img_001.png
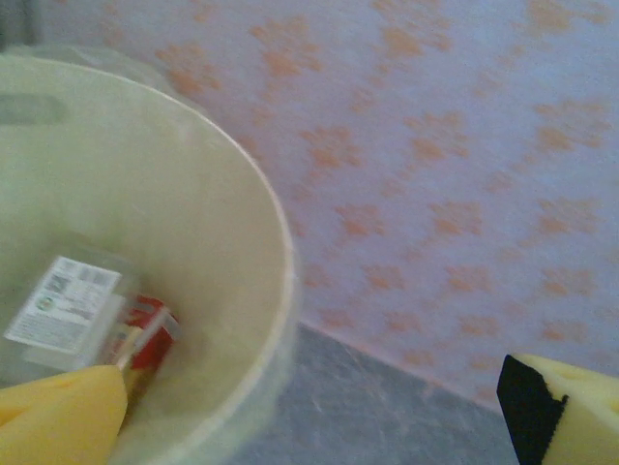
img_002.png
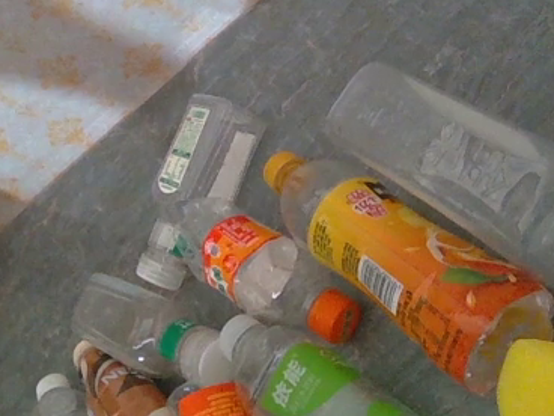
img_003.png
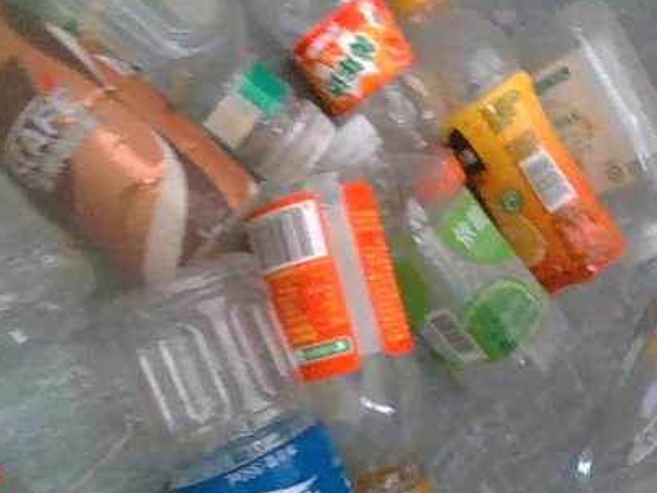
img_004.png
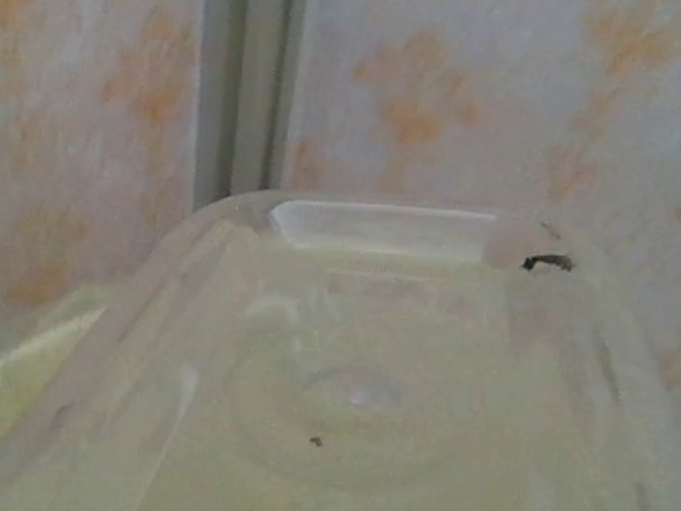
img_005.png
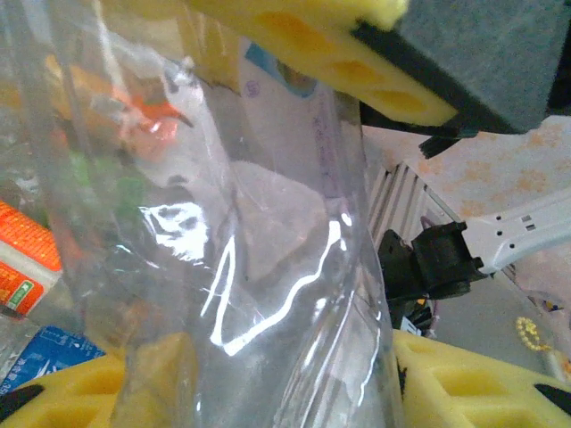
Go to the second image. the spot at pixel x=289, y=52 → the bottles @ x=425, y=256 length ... 28.4 centimetres.
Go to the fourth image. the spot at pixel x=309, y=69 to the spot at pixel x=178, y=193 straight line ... 8.7 centimetres.
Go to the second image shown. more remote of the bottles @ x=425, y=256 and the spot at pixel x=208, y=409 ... The spot at pixel x=208, y=409.
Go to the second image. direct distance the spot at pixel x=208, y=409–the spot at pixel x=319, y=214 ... 13.8 centimetres.
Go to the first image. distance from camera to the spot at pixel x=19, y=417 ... 6.7 centimetres.
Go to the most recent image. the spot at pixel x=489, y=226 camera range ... 40.3 centimetres.
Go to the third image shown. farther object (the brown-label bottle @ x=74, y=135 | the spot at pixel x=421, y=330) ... The spot at pixel x=421, y=330.
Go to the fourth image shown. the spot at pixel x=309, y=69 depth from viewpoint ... 34.5 centimetres.
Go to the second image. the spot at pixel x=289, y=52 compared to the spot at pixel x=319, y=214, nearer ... The spot at pixel x=319, y=214.
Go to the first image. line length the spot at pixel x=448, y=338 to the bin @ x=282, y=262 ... 36.8 centimetres.
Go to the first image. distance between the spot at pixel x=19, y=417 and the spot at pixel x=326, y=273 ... 42.4 centimetres.
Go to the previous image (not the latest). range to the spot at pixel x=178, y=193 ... 36.4 centimetres.
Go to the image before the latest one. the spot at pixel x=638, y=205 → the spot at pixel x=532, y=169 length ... 4.3 centimetres.
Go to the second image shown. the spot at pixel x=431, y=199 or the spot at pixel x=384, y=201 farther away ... The spot at pixel x=384, y=201.
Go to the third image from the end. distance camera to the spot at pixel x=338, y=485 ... 23.1 centimetres.
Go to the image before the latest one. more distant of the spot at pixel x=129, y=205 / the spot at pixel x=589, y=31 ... The spot at pixel x=129, y=205.
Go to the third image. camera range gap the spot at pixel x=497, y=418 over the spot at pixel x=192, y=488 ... 13.9 centimetres.
